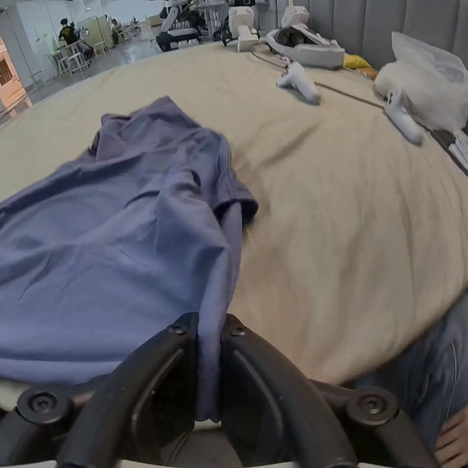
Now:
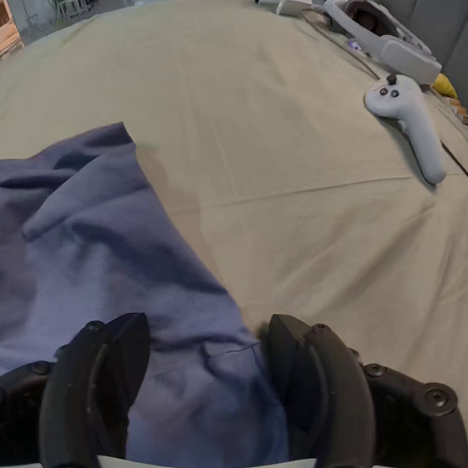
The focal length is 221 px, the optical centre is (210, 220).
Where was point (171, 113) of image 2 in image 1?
[181, 101]
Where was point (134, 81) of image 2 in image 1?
[161, 94]
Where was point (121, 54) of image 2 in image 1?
[149, 85]
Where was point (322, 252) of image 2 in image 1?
[241, 123]
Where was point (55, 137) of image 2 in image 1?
[127, 115]
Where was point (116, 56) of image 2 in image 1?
[146, 86]
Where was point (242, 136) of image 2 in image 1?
[211, 103]
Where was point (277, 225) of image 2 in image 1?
[223, 119]
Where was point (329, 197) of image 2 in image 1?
[245, 112]
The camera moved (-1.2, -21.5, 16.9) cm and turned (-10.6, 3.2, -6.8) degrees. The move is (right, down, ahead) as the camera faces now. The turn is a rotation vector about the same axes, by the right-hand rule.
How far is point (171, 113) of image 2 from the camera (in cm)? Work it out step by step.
Match in image 1: (181, 101)
Lens distortion: too large to triangulate
Estimated depth ~ 16.4 cm
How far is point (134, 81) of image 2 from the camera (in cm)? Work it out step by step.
Match in image 1: (161, 94)
Lens distortion: too large to triangulate
Estimated depth ~ 19.2 cm
